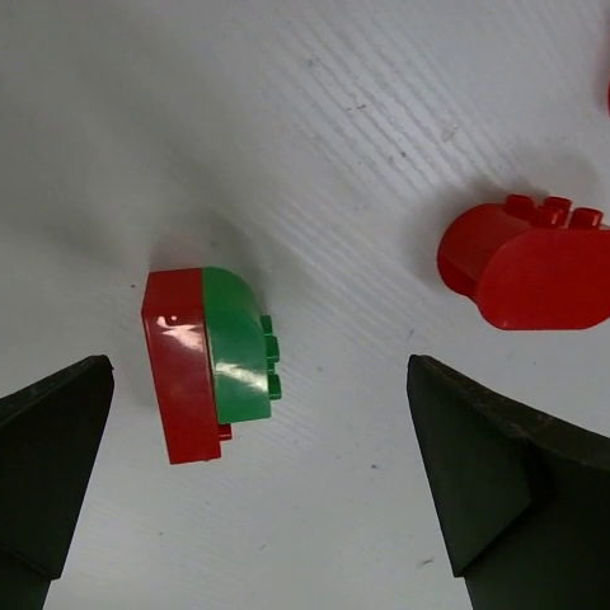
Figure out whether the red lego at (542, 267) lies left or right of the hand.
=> right
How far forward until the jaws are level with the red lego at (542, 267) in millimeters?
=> 35
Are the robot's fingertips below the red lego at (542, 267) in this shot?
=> yes
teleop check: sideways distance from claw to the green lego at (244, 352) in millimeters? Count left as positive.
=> +4
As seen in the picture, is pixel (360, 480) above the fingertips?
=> no
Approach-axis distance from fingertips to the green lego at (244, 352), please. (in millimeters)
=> 11
